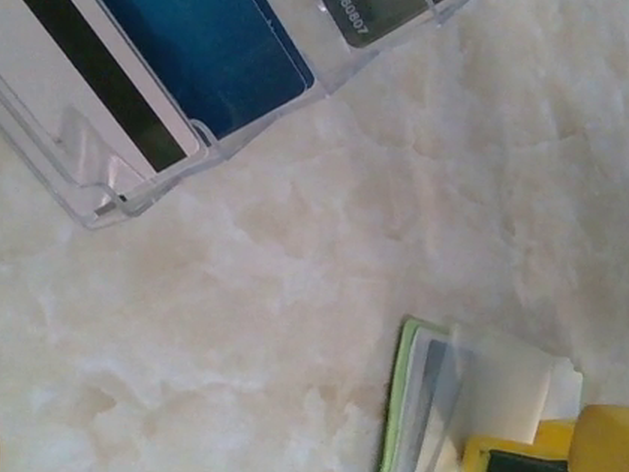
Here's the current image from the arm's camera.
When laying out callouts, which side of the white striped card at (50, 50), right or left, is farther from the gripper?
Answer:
Left
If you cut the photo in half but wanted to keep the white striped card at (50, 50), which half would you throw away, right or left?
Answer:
Right
